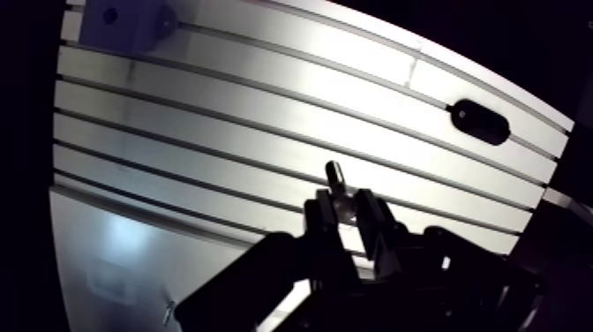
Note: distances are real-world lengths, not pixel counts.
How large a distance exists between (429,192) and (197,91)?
0.347 m

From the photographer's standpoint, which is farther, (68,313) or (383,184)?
(68,313)

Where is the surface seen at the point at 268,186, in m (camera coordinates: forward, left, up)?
(0.454, 0.020, -0.023)

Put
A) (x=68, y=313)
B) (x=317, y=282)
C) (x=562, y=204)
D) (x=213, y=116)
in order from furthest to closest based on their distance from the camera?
(x=562, y=204) → (x=68, y=313) → (x=213, y=116) → (x=317, y=282)

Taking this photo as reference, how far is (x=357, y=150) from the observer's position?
433 millimetres

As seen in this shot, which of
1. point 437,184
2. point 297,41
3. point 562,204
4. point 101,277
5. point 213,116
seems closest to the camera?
point 297,41

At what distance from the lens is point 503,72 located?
391 millimetres

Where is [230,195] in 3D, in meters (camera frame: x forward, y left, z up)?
(0.460, 0.072, -0.036)

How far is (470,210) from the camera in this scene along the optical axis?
47.1cm

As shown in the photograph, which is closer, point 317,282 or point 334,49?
point 317,282

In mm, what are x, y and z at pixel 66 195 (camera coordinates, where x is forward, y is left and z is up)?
(449, 339, -41)

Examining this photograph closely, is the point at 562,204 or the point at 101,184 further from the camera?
the point at 562,204

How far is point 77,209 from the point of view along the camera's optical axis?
0.457 meters

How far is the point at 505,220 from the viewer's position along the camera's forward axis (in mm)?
480

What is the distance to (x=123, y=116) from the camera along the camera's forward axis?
414mm

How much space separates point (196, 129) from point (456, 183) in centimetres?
37.9

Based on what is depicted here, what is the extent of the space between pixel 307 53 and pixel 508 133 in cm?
29.2

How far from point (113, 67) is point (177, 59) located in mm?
92

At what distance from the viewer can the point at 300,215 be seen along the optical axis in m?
0.472

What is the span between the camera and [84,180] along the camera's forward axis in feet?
1.494

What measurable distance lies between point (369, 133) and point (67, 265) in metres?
0.552

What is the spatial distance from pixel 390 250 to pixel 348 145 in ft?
1.054

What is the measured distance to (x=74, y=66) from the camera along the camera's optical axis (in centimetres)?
38.5
